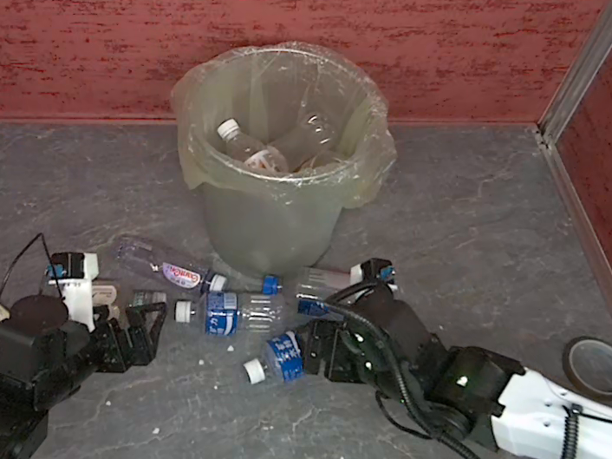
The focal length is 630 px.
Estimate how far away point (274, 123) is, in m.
1.033
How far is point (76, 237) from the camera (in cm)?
107.6
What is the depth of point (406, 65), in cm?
115.7
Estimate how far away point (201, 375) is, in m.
0.921
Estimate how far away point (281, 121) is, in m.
1.030
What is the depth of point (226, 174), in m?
0.800
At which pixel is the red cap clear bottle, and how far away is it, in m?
(312, 140), 0.965 m
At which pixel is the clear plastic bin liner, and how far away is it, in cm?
(279, 110), 101.4 cm
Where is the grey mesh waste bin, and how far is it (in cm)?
(278, 142), 103.0 cm
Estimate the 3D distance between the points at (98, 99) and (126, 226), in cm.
29.5
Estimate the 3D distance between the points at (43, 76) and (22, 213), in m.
0.269
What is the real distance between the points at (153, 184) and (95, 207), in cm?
11.2
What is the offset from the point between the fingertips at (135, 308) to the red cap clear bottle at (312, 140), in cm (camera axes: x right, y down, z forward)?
25.1, -23.0, 14.6
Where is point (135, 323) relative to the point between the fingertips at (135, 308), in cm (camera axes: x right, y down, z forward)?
1.4, -0.2, -9.5
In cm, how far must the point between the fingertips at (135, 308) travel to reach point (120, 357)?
10.9
